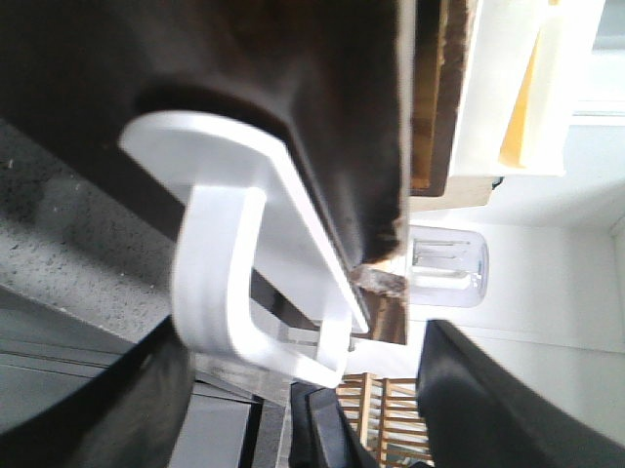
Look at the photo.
What's the camera depth reading for the point at (334, 152), in centimeters? Leave out the unit.

8.4

Relative to the camera, is the point at (187, 85) farther off than the point at (529, 148)? Return a boolean.

False

Estimate the true distance between the point at (321, 27) and the point at (140, 69). Report lengths in centimeters. Leave out the unit.

2.7

What's the depth to the point at (321, 27), in centimeters? Leave out the unit.

5.9

I'd like the distance from the camera to the point at (140, 69). Report lengths in centimeters. Leave out the unit.

6.8

